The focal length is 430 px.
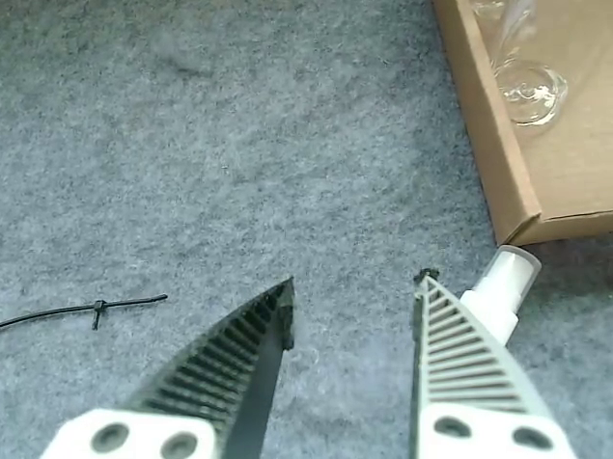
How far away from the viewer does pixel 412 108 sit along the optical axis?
0.213m

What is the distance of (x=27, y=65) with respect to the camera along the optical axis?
266 mm

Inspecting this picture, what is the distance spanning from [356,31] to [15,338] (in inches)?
9.17

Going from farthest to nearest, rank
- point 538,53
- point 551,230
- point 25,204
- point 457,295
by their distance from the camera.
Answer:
point 25,204, point 538,53, point 457,295, point 551,230

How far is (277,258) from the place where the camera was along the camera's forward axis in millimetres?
203

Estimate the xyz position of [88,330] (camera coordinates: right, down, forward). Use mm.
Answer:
(-105, 48, 209)

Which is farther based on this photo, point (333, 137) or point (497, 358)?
point (333, 137)

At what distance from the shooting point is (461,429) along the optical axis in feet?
0.256

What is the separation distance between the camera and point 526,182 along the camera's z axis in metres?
0.151

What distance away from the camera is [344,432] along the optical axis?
0.177 metres

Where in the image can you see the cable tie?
(99, 305)

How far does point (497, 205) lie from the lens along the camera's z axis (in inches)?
7.04

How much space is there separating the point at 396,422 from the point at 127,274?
0.141m

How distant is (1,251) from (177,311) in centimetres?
10.8

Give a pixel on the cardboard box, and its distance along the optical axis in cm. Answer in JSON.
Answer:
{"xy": [480, 143], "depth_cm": 18.9}

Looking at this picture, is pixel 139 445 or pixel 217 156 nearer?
pixel 139 445

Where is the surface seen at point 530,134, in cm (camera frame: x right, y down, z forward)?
(10.0, -4.3, 19.6)

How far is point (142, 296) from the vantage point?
210 mm

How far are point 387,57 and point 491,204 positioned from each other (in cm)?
9.4
